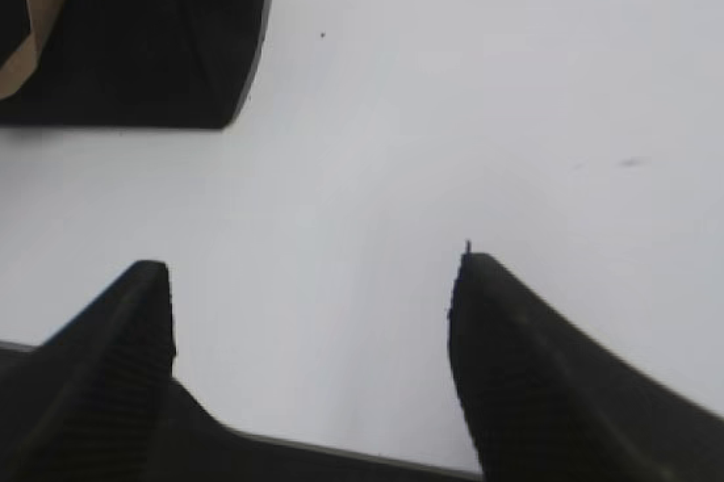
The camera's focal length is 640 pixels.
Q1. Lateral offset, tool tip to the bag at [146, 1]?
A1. Left 3 inches.

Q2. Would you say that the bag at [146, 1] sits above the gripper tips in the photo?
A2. Yes.

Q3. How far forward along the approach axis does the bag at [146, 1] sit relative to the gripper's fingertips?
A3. Roughly 10 inches.

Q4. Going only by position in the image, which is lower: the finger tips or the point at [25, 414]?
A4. The point at [25, 414].

